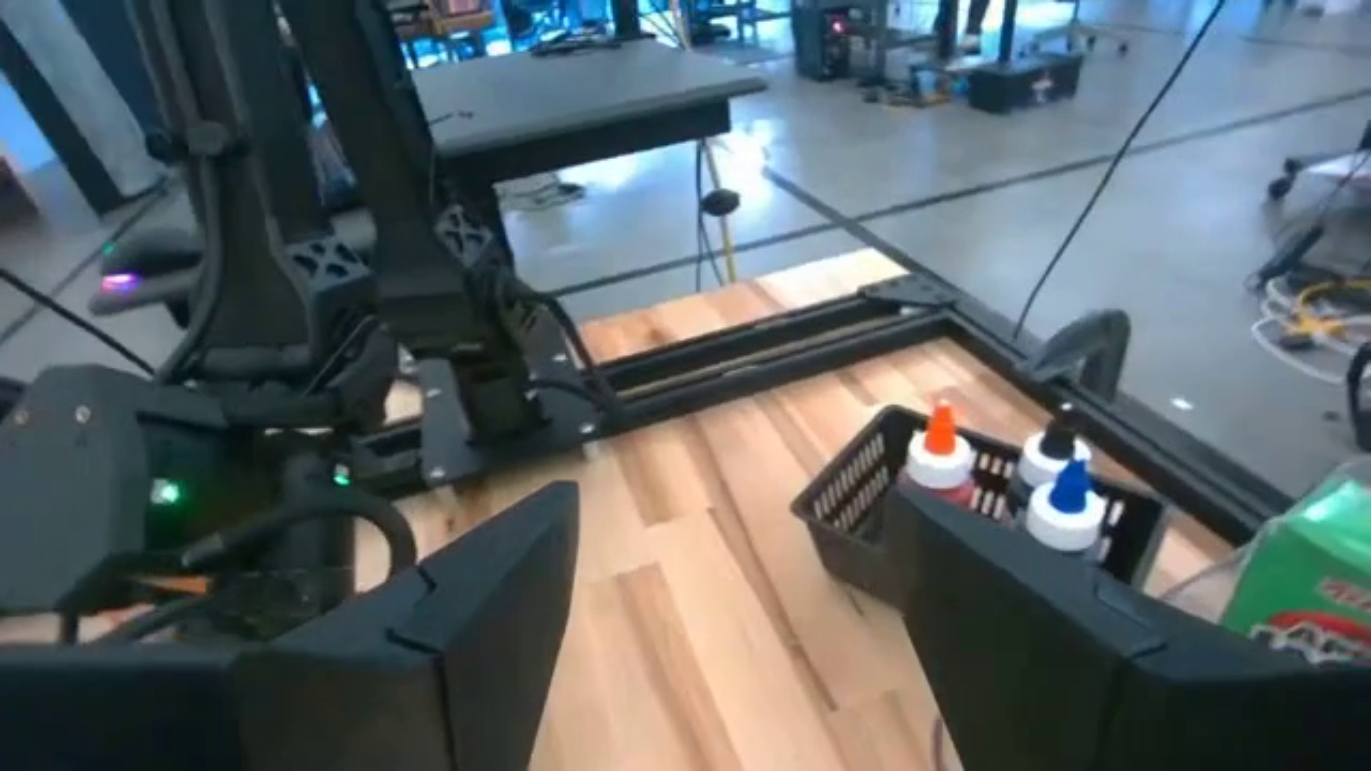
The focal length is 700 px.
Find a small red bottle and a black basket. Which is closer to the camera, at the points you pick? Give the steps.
Small red bottle: at (939, 461), depth ~ 31.8 cm
Black basket: at (840, 504), depth ~ 39.8 cm
Depths: 31.8 < 39.8
Closer to the camera: small red bottle
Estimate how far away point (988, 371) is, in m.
0.533
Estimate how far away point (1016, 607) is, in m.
0.071
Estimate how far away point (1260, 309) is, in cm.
203.0
